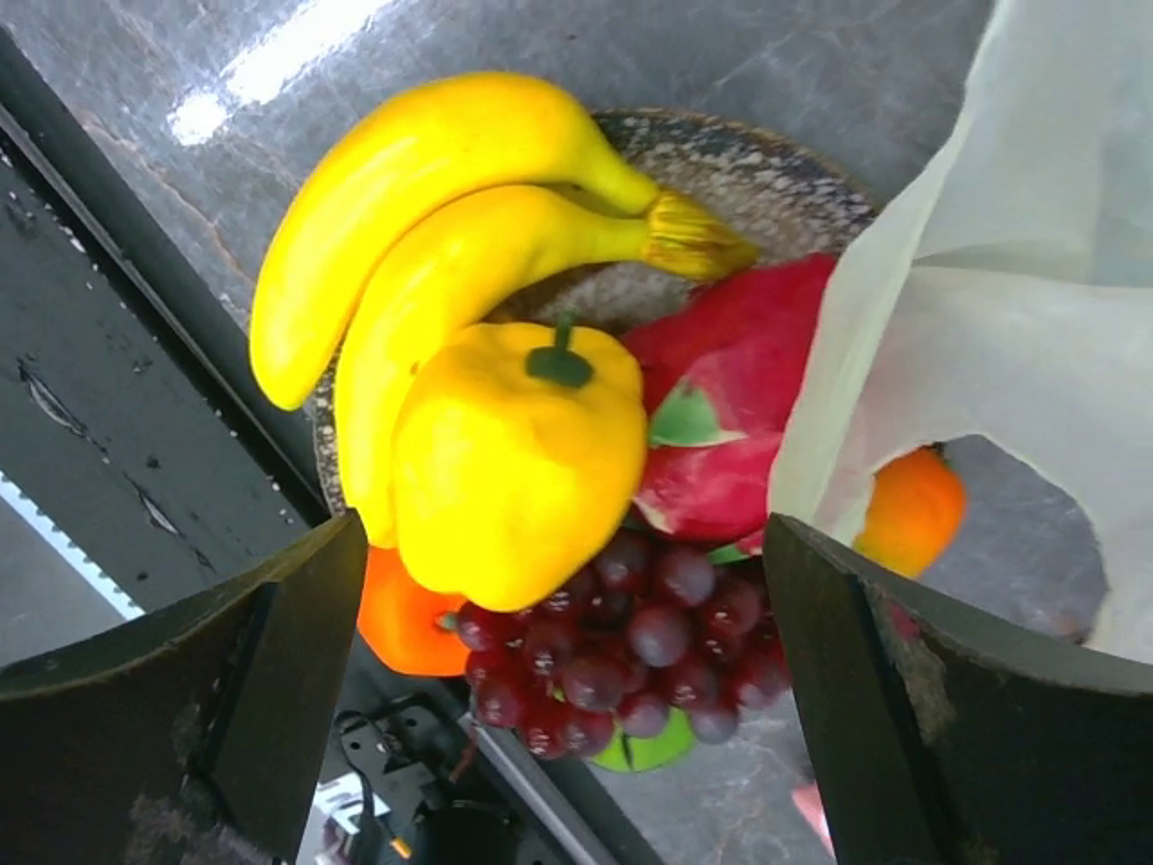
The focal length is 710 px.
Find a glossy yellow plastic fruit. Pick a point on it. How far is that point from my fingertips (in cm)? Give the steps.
Where the fingertips would meet: pixel (563, 532), depth ≈ 14.9 cm
Glossy yellow plastic fruit: pixel (458, 136), depth ≈ 20.8 cm
Forward = object depth − fingertip depth = 20.8 − 14.9 = 5.9 cm
Right of the fingertips ≈ -3.2 cm
Down from the fingertips ≈ -10.9 cm
Total distance = √(forward² + right² + down²) = √(5.9² + (-3.2)² + (-10.9)²) = 12.8 cm
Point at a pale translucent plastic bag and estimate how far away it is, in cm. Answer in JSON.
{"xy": [986, 310], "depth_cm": 20.4}
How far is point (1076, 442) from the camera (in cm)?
19.1
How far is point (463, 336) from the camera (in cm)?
21.3
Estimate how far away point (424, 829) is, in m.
0.41
